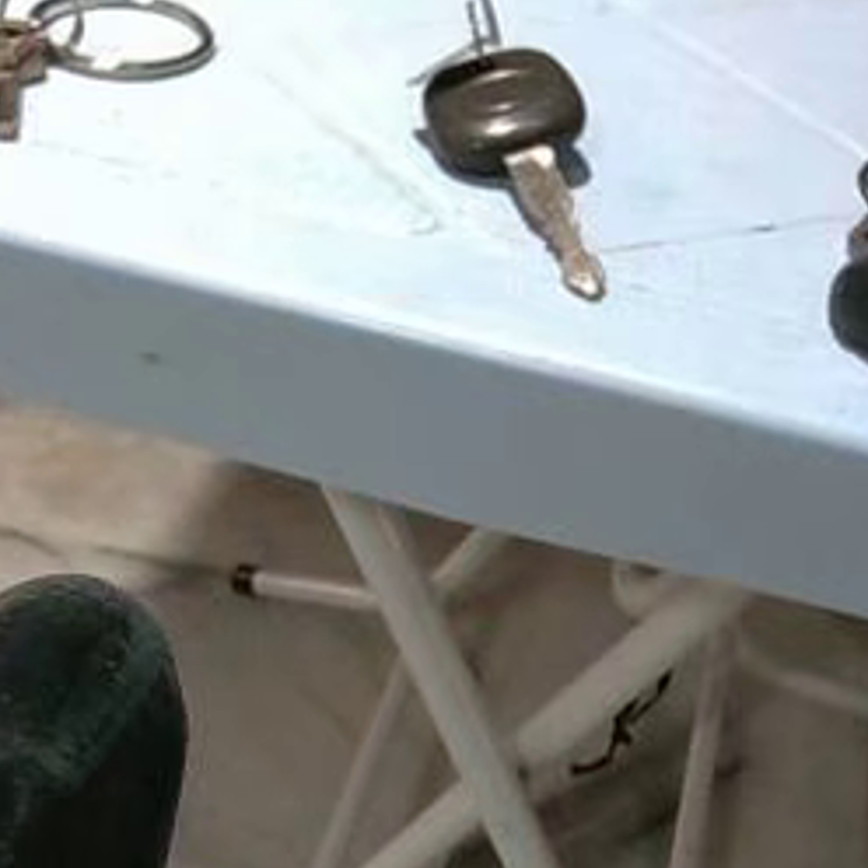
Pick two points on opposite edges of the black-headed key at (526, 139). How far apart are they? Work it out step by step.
True span ≈ 2.8 cm
Endpoints: (488, 176), (580, 90)
Span in the image = √((580 - 488)² + (176 - 90)²) = 126 px
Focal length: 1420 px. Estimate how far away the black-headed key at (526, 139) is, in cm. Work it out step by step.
Distance from the camera = focal length × true span / span in the image = 1420 × 2.8 / 126 = 31.6 cm
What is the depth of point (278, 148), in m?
0.30
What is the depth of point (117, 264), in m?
0.27
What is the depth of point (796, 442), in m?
0.26
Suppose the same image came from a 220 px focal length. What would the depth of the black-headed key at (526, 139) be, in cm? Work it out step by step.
Distance from the camera = focal length × true span / span in the image = 220 × 2.8 / 126 = 4.9 cm
